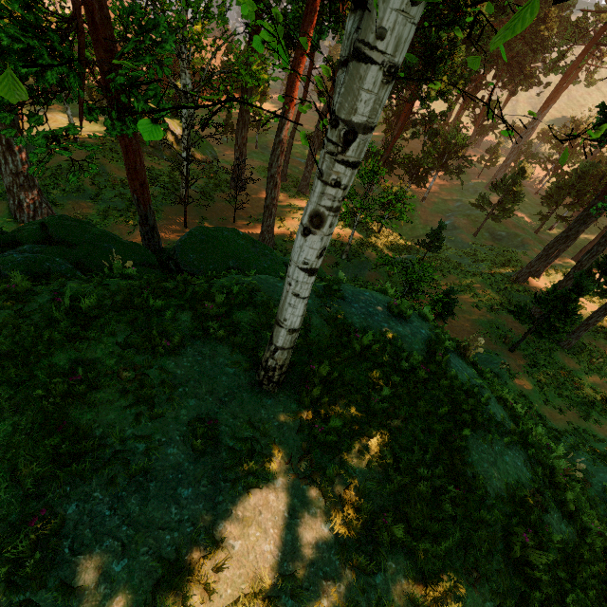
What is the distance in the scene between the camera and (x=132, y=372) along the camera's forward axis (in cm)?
499

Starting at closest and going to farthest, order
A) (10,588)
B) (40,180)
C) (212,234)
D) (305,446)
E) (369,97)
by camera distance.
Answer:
1. (369,97)
2. (10,588)
3. (305,446)
4. (212,234)
5. (40,180)

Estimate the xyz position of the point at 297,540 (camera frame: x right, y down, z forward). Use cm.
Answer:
(-8, 323, 415)

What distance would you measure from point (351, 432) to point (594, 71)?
8041 cm

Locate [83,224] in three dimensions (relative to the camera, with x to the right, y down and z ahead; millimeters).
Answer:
(-7037, -2538, 9727)

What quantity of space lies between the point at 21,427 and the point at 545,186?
72270 mm

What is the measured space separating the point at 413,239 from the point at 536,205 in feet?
88.2

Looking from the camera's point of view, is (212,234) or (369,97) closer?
(369,97)

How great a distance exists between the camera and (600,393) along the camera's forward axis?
1859cm

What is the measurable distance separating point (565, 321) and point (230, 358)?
1970 cm

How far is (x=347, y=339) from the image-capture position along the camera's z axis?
6.81 meters

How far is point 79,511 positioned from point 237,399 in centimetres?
239

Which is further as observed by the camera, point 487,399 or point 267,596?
point 487,399

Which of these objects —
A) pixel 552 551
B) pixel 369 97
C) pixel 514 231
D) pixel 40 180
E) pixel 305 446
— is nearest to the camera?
pixel 369 97

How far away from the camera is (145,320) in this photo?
18.9 feet

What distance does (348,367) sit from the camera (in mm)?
6371

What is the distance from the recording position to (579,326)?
2023 centimetres

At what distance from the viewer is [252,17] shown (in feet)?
7.50

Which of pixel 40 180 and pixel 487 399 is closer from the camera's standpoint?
pixel 487 399

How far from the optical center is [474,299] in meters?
23.5

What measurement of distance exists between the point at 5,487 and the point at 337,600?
4.33 metres

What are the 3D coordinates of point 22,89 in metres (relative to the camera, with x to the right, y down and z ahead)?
(-1.61, -1.22, 1.73)

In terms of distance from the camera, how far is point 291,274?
3900mm
